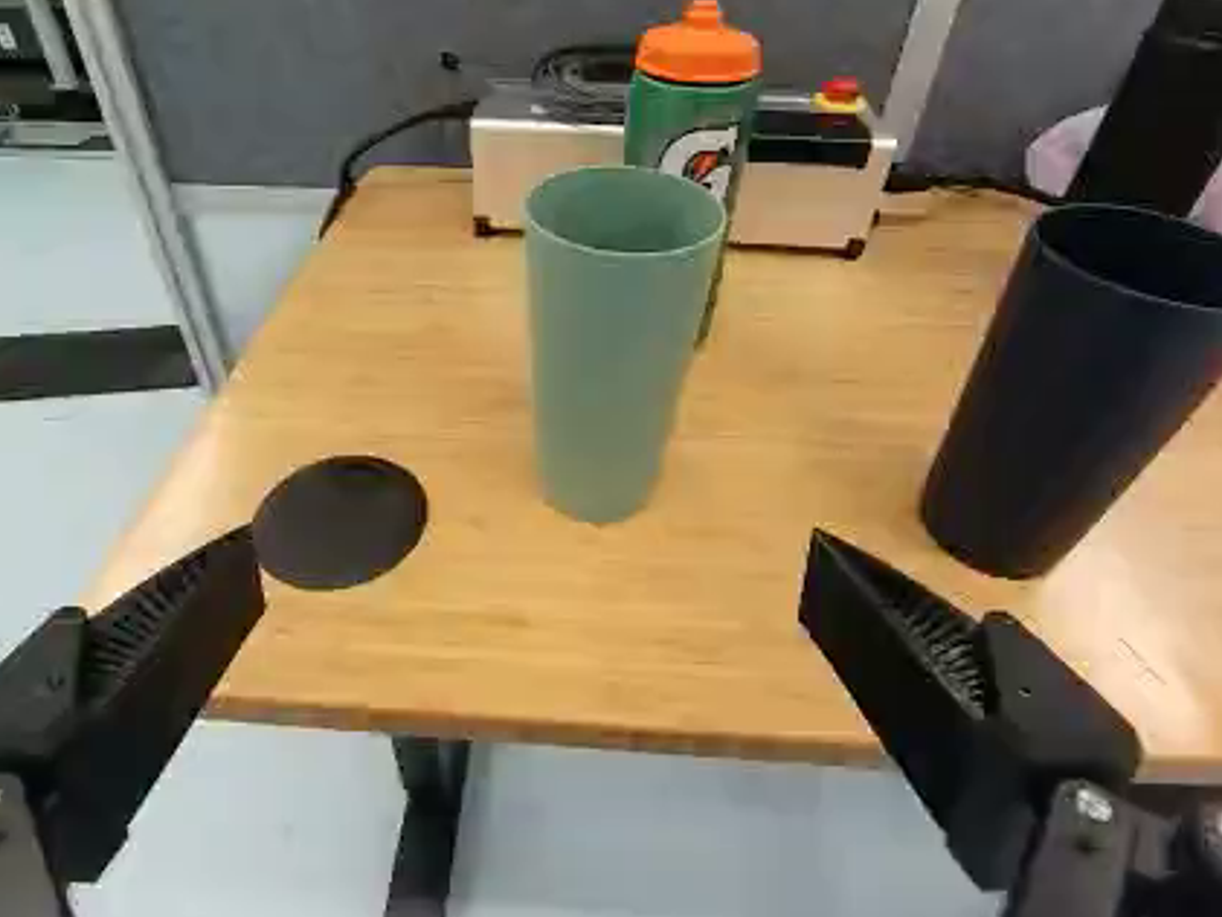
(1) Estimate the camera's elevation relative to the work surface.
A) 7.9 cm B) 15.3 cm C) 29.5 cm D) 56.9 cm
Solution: C) 29.5 cm
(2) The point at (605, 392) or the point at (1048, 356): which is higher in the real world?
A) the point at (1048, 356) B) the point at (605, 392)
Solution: A) the point at (1048, 356)
